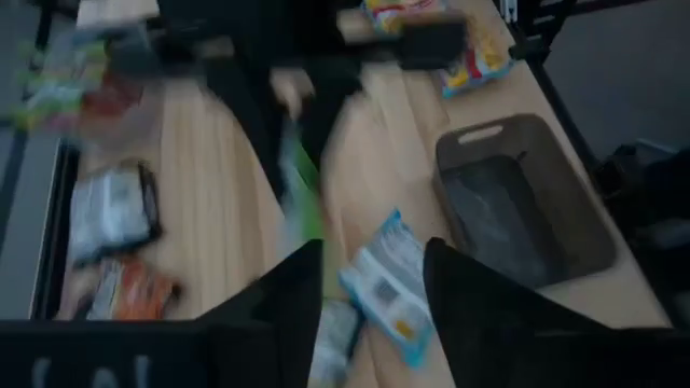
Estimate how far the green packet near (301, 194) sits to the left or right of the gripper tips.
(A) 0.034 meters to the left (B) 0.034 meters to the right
A

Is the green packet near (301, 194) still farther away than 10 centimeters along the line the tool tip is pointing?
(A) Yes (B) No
B

